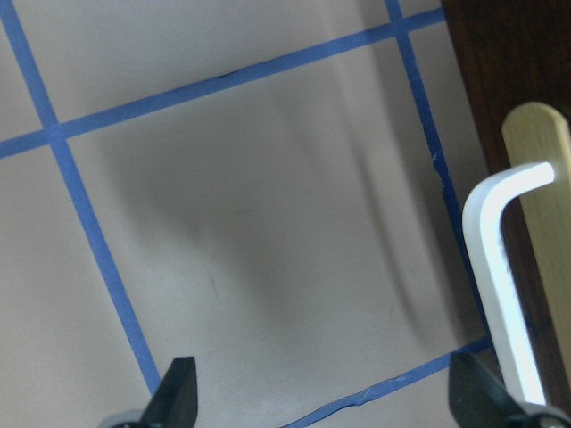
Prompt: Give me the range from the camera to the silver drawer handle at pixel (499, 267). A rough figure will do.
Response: The silver drawer handle at pixel (499, 267) sits about 172 mm away.

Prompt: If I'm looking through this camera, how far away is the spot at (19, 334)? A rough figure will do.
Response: I'd estimate 278 mm.

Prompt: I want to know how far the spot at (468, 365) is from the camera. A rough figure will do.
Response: The depth is 128 mm.

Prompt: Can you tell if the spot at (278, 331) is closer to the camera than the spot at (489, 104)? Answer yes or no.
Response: no

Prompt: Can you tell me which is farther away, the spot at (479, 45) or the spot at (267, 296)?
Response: The spot at (267, 296) lies farther out.

